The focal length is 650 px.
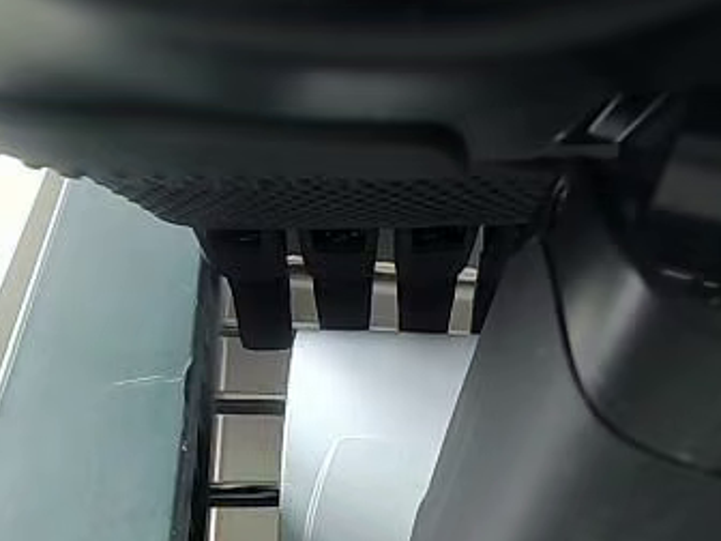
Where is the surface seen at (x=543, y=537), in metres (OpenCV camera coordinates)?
(0.018, 0.027, 0.062)

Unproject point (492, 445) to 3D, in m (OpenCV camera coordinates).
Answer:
(0.014, 0.018, 0.066)

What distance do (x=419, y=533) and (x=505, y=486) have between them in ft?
0.07

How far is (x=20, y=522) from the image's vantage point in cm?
8.5

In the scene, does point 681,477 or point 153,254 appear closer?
point 681,477

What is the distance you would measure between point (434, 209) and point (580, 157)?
0.77 inches

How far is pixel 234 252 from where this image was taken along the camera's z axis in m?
0.11

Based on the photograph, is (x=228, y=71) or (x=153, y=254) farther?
(x=153, y=254)

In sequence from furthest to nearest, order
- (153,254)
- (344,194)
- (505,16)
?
(153,254) → (344,194) → (505,16)

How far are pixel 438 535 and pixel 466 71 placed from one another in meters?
0.05

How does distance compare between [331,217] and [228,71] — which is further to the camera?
[331,217]

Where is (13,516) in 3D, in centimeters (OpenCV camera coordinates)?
(-4.6, 3.3, 8.5)

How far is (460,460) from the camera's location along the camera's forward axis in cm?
7.2

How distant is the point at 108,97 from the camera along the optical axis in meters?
0.06

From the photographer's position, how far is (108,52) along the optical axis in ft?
0.19

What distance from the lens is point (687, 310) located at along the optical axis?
52 millimetres

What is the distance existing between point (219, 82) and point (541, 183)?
32 millimetres

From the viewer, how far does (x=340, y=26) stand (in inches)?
2.17

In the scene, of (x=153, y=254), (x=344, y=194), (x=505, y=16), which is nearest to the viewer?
(x=505, y=16)

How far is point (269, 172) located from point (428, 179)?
0.055 feet

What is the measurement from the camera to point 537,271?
6.3 centimetres

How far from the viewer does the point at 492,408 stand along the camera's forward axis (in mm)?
67
